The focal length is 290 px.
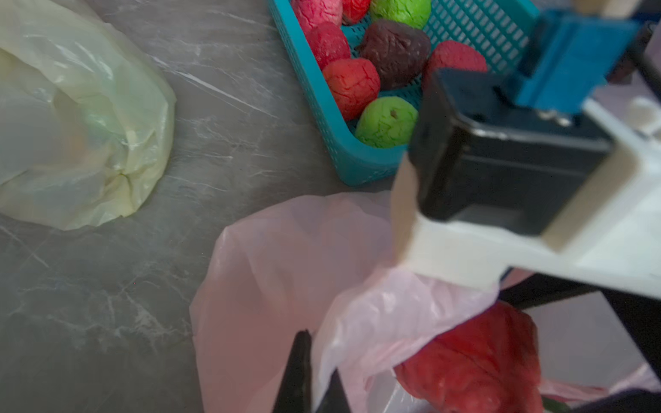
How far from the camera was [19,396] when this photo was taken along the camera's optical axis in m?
0.191

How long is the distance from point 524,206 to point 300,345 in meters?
0.067

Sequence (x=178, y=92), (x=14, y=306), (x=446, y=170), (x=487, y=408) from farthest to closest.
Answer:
(x=178, y=92), (x=14, y=306), (x=487, y=408), (x=446, y=170)

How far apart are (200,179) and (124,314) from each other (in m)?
0.120

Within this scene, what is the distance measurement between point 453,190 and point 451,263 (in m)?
0.023

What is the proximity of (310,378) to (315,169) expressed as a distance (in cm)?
23.8

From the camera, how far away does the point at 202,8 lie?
364mm

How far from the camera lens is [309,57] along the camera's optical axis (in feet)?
0.740

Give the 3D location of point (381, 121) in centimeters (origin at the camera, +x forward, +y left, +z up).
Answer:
(26.7, -4.7, 7.5)

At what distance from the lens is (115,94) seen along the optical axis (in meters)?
0.195

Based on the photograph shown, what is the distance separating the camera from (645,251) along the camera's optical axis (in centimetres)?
6.8

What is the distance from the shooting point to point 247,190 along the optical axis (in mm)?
277

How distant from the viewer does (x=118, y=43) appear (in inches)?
7.87

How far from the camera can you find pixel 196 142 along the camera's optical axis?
0.286m

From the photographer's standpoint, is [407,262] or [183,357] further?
[183,357]

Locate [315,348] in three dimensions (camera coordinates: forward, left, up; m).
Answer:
(0.085, 0.005, -0.037)

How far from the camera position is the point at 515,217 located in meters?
0.068

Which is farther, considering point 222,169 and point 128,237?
point 222,169

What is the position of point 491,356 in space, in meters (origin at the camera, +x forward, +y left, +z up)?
(0.125, -0.065, -0.056)

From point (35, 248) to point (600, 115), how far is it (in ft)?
1.124

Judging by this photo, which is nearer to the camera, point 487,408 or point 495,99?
point 495,99

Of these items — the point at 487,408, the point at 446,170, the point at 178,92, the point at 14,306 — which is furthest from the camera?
the point at 178,92

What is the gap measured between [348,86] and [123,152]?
20.8cm
